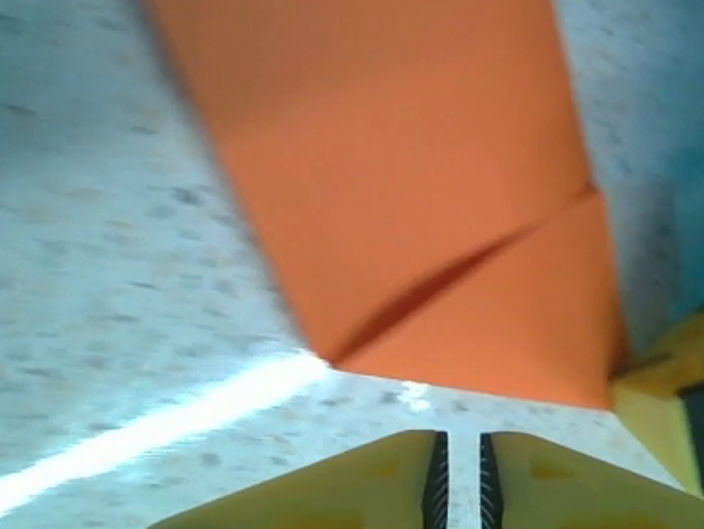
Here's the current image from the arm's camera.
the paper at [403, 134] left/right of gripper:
left
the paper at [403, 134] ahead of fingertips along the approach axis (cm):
8.5
